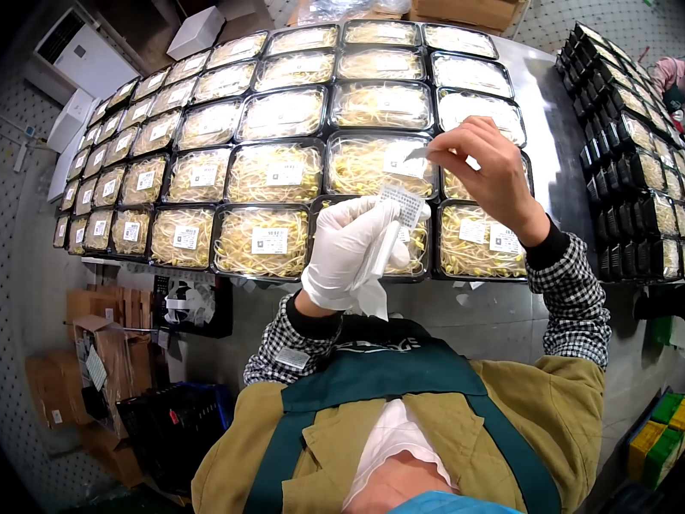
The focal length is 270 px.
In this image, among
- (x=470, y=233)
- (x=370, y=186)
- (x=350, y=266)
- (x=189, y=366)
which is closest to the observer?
(x=350, y=266)

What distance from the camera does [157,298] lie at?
59.62 inches

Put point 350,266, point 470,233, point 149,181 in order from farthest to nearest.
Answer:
point 149,181
point 470,233
point 350,266

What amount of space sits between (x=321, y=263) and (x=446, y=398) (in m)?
0.181

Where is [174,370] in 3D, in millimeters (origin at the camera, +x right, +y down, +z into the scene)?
(-1287, 840, 1568)

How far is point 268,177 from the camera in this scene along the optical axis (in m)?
0.422

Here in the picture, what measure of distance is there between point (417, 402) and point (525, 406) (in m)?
0.124

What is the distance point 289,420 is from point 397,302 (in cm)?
132.8

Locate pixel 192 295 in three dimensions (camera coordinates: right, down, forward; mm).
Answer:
(-1029, 256, 1584)

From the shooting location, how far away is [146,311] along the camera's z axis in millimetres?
1519

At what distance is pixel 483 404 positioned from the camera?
223 millimetres

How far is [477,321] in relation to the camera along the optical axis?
4.587ft

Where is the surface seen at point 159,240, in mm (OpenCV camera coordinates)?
(-373, -35, 445)

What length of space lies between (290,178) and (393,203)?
0.835 feet

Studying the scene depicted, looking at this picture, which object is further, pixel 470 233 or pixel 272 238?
pixel 272 238

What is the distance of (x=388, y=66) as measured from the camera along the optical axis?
0.423 meters

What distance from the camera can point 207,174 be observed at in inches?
17.77

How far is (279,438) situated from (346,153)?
405 millimetres

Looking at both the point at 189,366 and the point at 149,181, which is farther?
the point at 189,366

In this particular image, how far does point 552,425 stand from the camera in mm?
147

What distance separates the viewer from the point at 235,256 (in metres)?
0.422

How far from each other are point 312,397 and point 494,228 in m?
0.347

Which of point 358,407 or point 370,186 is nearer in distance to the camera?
point 358,407
